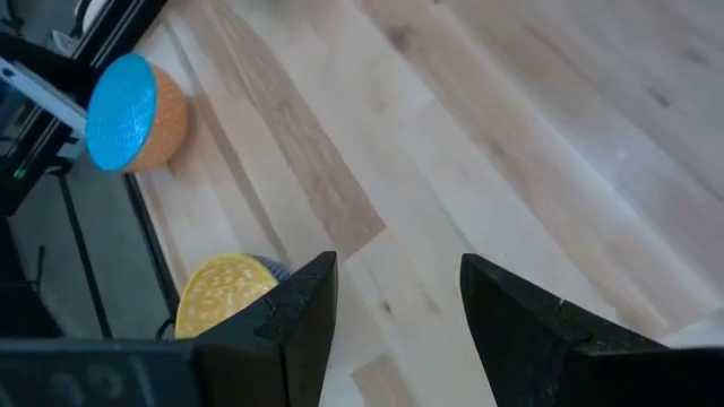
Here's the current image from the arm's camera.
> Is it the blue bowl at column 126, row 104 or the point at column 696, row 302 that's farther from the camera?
the blue bowl at column 126, row 104
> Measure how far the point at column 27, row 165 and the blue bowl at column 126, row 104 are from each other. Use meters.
about 0.331 m
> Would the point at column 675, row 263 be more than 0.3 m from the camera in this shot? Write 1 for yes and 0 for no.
0
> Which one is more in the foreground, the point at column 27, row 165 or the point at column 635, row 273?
the point at column 635, row 273
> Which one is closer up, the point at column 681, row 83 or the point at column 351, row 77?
the point at column 681, row 83
